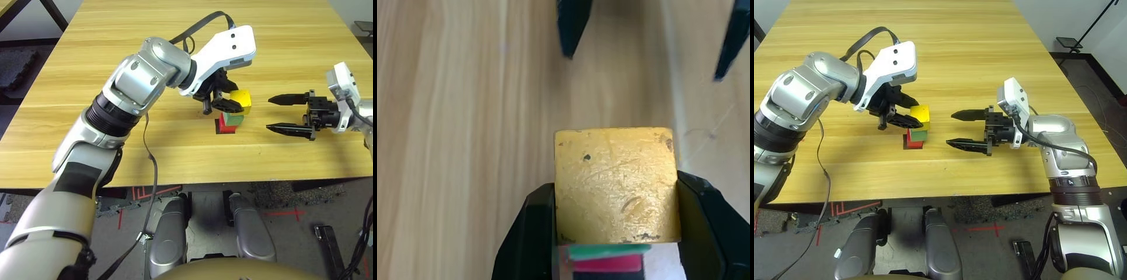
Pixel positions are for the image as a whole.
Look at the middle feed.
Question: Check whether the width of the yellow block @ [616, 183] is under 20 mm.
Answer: nope

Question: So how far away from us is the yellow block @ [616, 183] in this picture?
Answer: 115 mm

